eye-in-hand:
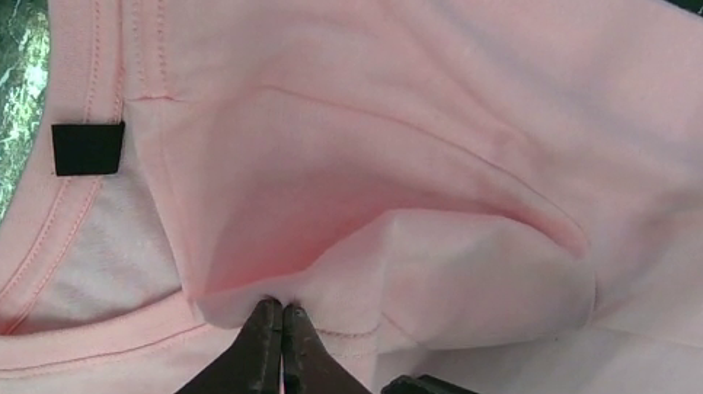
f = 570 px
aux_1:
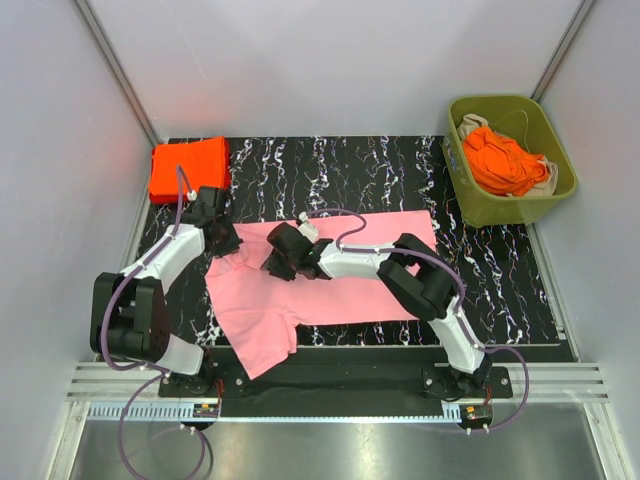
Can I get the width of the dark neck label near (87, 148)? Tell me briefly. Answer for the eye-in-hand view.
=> I'd put it at 2.0 cm.
